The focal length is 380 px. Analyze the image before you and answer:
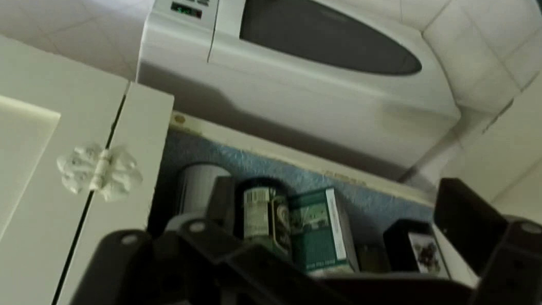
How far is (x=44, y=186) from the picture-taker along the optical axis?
0.895ft

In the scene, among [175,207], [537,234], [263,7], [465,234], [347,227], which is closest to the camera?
[537,234]

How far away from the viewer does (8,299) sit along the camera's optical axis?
223mm

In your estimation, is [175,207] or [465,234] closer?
[465,234]

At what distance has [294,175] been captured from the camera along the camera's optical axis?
47.0cm

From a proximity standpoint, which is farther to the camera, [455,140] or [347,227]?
[455,140]

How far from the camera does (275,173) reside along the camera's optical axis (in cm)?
46.4

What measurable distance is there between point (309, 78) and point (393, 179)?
270 mm

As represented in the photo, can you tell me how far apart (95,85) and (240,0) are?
10.20 inches

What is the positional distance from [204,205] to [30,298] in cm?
19.8

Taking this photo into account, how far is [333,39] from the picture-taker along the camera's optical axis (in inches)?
21.92

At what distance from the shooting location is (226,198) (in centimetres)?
13.5

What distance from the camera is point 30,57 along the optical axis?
33.2 centimetres

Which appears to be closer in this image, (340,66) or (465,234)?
(465,234)

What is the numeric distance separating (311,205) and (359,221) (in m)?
0.117

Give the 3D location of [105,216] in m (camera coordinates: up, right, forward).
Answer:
(-0.048, -0.125, 0.282)

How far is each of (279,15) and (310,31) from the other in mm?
51

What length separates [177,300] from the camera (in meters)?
0.117

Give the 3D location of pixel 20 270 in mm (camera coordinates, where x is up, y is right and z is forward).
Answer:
(-74, -158, 235)

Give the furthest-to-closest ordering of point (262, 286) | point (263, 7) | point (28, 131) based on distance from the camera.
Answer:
point (263, 7) → point (28, 131) → point (262, 286)

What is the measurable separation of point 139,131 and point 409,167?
451 millimetres

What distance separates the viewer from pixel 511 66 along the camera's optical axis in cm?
57.4

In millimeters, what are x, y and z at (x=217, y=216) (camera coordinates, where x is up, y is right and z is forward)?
(-21, -18, 125)
